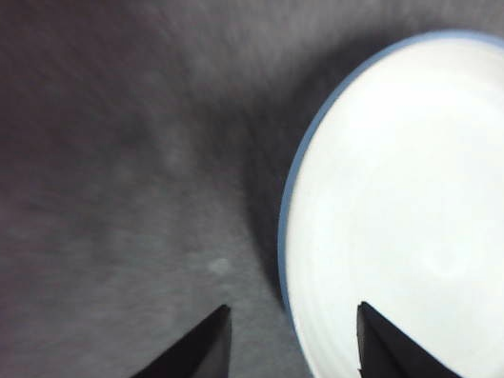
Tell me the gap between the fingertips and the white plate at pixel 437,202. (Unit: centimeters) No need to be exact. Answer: Approximately 14 centimeters.
